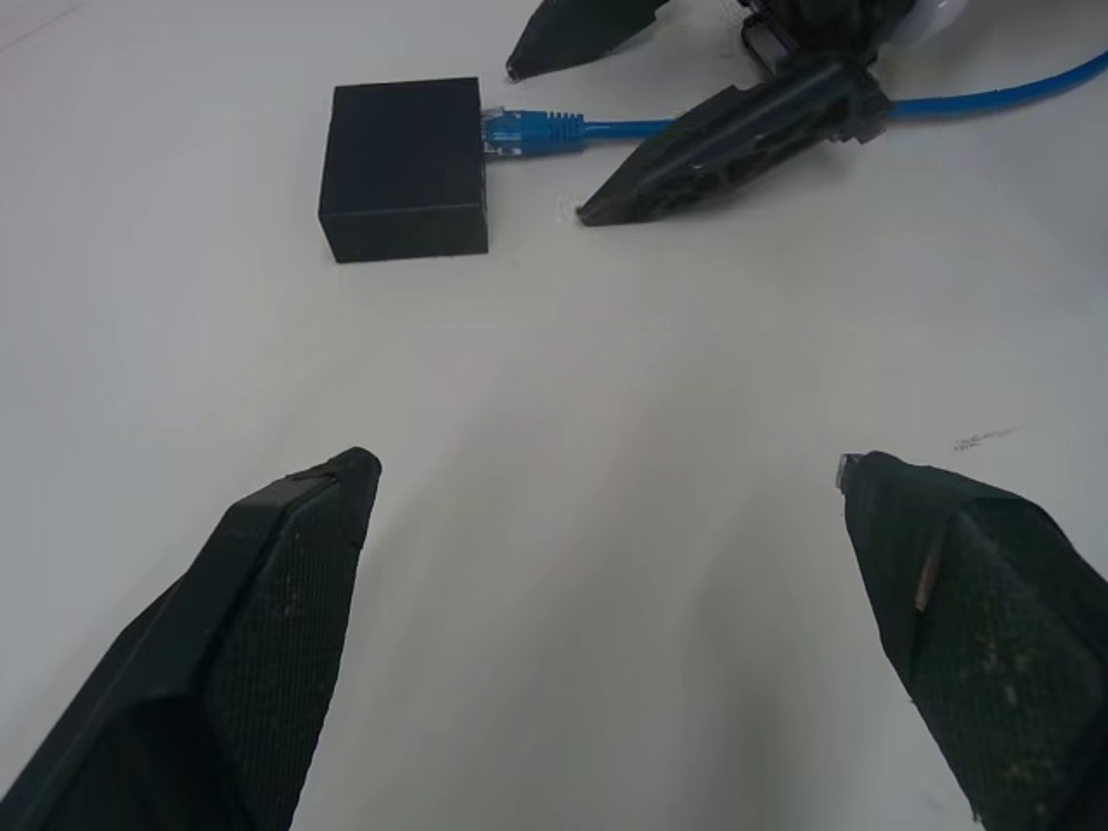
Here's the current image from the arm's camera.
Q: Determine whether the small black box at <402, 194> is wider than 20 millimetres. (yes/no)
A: Yes.
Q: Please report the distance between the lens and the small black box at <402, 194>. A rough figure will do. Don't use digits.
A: One hundred eighty millimetres.
